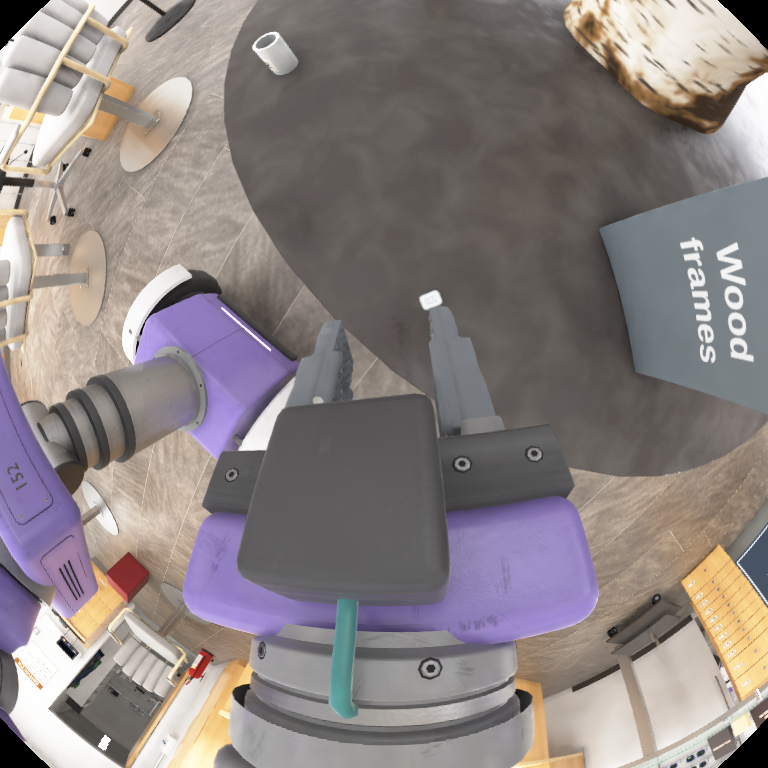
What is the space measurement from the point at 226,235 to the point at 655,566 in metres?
2.348

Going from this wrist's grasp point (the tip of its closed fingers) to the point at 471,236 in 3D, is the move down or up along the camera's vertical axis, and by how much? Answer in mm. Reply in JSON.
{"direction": "up", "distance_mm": 97}

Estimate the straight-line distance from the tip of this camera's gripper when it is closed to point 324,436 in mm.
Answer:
110

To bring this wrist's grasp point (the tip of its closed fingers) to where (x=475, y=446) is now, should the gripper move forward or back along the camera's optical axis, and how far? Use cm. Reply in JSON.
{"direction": "back", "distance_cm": 8.6}

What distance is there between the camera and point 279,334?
2.936 feet

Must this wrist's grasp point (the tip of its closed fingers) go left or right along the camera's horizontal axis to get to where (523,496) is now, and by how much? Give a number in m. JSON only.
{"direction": "right", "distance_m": 0.027}

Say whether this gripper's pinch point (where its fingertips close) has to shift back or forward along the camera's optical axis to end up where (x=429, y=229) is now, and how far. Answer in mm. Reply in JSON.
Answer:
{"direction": "forward", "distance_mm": 74}

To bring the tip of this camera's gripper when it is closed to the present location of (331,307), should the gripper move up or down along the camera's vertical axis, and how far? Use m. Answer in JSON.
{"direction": "up", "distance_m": 0.043}

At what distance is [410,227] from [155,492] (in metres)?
1.763

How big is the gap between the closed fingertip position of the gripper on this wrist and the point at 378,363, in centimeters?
71.4

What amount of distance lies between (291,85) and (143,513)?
83.17 inches

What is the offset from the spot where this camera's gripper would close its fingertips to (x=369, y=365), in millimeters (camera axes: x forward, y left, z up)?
(718, 44, 28)

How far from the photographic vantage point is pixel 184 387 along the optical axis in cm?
51.7

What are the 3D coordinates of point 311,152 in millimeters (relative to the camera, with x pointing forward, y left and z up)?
(224, 68, 216)

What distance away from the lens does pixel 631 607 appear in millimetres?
996

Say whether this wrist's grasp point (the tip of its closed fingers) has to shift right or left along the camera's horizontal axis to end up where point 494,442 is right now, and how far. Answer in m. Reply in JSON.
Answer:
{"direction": "right", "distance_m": 0.024}

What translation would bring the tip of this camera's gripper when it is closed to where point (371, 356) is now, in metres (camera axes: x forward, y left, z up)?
(0.710, 0.038, 0.053)

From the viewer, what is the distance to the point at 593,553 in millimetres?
930

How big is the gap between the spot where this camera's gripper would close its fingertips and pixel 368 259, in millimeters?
121

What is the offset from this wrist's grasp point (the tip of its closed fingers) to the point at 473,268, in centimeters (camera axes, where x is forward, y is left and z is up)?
(7.7, -7.1, 7.1)
